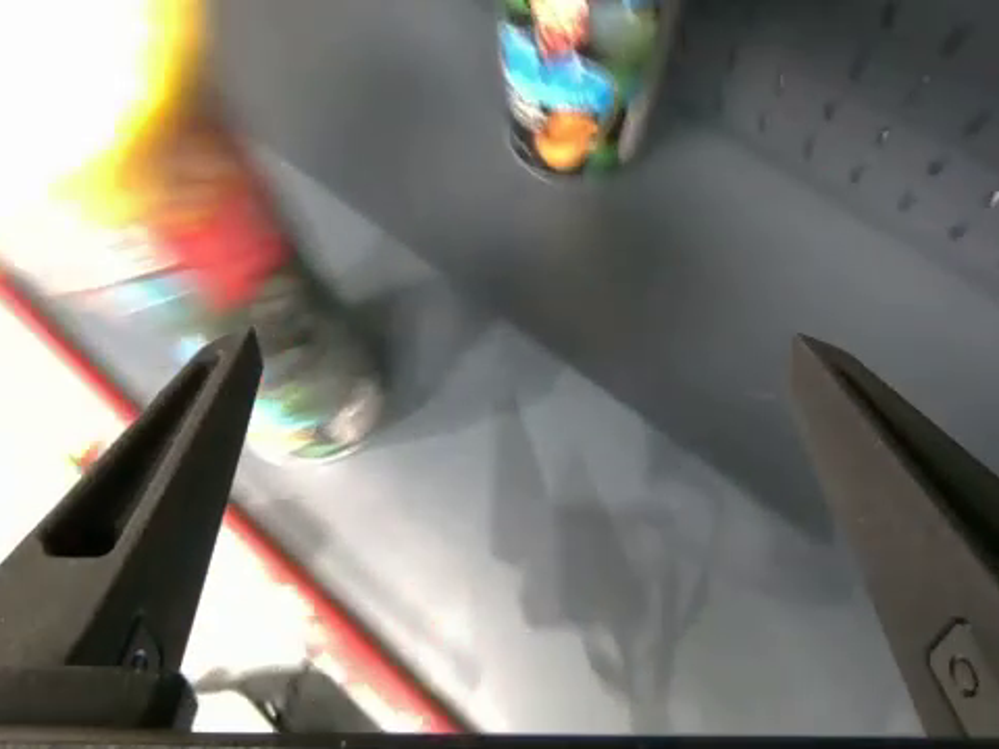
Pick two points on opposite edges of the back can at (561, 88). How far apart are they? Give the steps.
Actual span: about 7.2 cm
Endpoints: (504, 88), (658, 88)
Apparent span = 658 - 504 = 154 px
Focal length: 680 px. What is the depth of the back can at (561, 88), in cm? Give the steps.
Distance from the camera = focal length * actual span / apparent span = 680 * 7.2 / 154 = 31.8 cm
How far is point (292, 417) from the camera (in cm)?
27.5
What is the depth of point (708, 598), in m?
0.286
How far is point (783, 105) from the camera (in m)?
0.330
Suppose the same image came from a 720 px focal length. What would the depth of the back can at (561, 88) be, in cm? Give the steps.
Distance from the camera = focal length * actual span / apparent span = 720 * 7.2 / 154 = 33.7 cm
